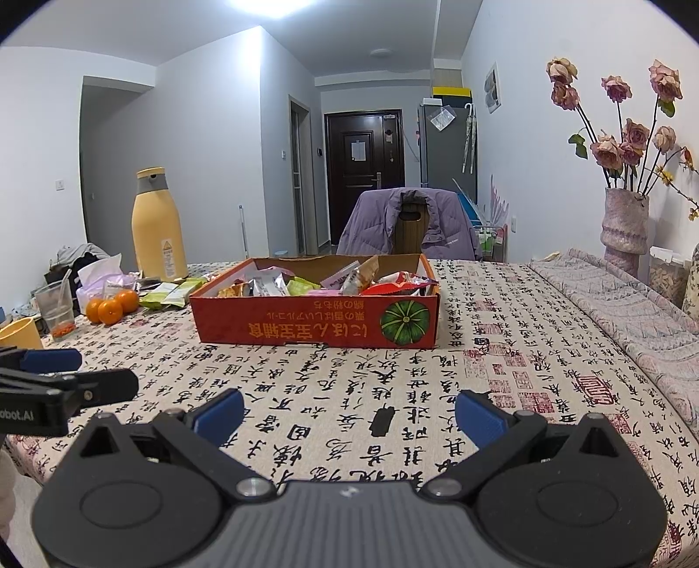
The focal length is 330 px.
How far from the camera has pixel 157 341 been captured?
44.2 cm

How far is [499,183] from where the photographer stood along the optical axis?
2.072 m

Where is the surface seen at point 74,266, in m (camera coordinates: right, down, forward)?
(-2.137, -0.384, 1.819)

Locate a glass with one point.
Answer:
(56, 309)

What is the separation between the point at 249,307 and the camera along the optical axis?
39.5cm

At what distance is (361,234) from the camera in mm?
1356

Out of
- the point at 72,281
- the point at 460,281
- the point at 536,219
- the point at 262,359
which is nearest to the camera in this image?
the point at 262,359

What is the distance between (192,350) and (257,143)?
2783mm

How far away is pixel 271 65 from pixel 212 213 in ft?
5.486

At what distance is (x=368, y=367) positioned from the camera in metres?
0.362

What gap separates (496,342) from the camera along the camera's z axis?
397mm

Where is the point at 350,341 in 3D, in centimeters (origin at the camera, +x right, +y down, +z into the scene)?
(-0.1, 3.1, 40.0)

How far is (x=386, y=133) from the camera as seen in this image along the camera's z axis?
14.067 feet

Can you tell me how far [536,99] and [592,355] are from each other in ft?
4.972

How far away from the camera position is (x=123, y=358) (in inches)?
15.31

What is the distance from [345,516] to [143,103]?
4.148m

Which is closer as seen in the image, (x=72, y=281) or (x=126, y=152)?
(x=72, y=281)

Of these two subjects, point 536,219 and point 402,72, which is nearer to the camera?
point 536,219
